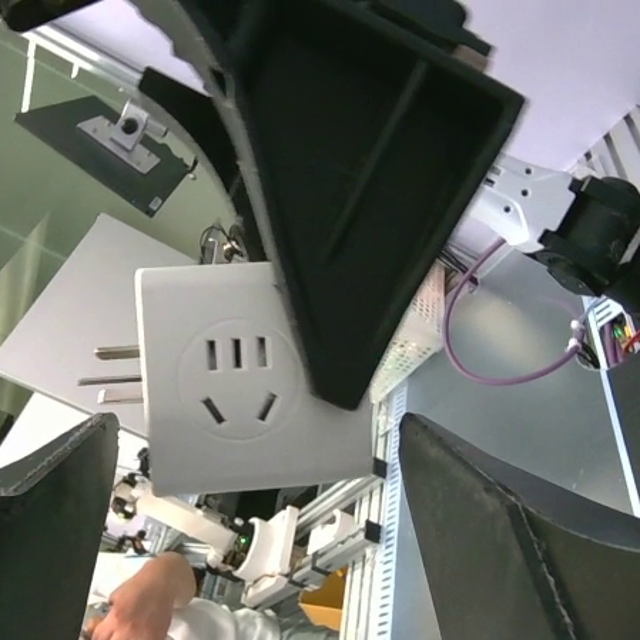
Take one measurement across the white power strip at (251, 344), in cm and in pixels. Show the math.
Physical size ≈ 5.7 cm
Endpoints: (245, 264), (264, 488)
Apparent size = sqrt((264 - 245)^2 + (488 - 264)^2) = 225 px
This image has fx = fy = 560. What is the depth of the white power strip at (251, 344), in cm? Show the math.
Distance from the camera = focal length * physical size / apparent size = 560 * 5.7 / 225 = 14.2 cm
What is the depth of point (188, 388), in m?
0.138
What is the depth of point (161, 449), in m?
0.138
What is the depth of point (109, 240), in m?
2.590
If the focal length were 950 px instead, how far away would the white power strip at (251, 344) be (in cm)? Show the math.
Distance from the camera = focal length * physical size / apparent size = 950 * 5.7 / 225 = 24.1 cm
